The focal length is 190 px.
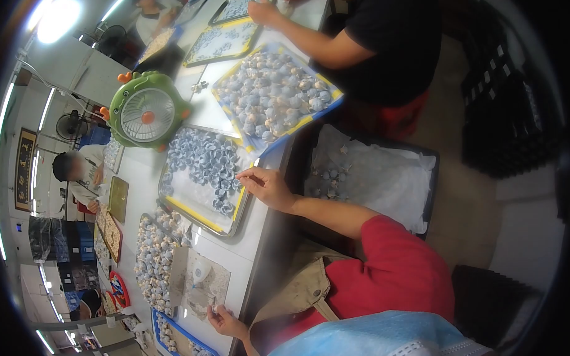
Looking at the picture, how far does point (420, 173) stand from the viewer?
0.53m

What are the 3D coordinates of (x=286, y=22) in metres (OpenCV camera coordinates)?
(0.008, -0.430, 0.397)

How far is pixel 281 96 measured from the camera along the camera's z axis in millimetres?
403

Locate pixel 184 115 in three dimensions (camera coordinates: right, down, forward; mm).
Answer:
(-344, -213, 559)

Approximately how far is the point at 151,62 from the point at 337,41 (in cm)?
83.2

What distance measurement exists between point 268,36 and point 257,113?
1.082ft

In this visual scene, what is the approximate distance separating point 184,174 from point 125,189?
1.662ft

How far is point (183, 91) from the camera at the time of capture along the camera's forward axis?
2.061ft

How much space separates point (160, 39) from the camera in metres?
0.76

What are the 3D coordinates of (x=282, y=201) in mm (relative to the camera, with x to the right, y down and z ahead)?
(-5, 46, 375)

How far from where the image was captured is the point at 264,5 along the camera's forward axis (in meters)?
0.39

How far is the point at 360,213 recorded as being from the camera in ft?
1.26

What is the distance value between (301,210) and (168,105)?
0.59 metres

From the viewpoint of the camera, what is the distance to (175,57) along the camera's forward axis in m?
0.63

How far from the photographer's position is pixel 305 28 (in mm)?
398

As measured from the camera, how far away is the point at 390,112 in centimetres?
69.0
